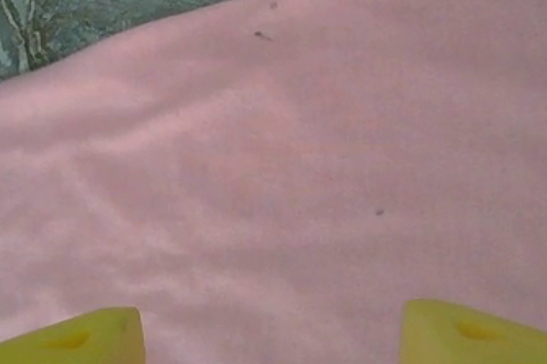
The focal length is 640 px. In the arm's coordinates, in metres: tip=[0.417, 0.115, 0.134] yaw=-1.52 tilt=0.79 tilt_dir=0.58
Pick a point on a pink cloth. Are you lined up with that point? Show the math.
Pink cloth: pixel (515, 116)
Spot straight below the gripper: (443, 279)
Error right in the picture ≈ 0.025 m
Error up in the picture ≈ 0.048 m
Picture right, in the arm's axes = (cos(yaw), sin(yaw)) = (cos(-1.52), sin(-1.52)) = (0.051, -0.999)
Picture up, in the arm's axes = (-sin(yaw), cos(yaw)) = (0.999, 0.051)
Move = error right × picture right + error up × picture up = 0.025 × (0.051, -0.999) + 0.048 × (0.999, 0.051) = (0.049, -0.023) m
Goal = tip + move = (0.417, 0.115) + (0.049, -0.023) = (0.466, 0.092) m
Distance to move = √(0.049² + (-0.023)²) = 0.054 m
Lined up (within 0.02 m)? 0.054 ≥ 0.02, so no
